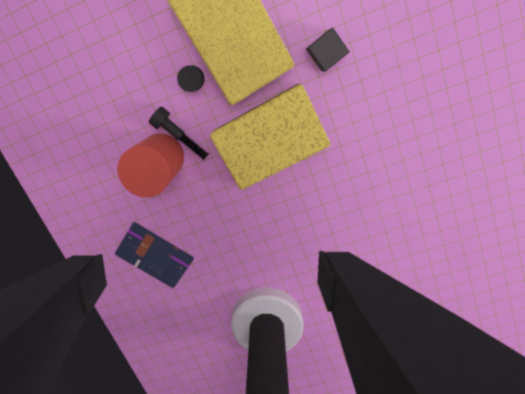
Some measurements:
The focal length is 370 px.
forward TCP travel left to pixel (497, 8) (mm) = 290
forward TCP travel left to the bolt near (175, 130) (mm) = 293
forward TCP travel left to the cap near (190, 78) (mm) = 292
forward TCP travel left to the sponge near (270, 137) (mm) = 279
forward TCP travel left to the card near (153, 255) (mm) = 314
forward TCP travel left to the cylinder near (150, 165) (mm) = 243
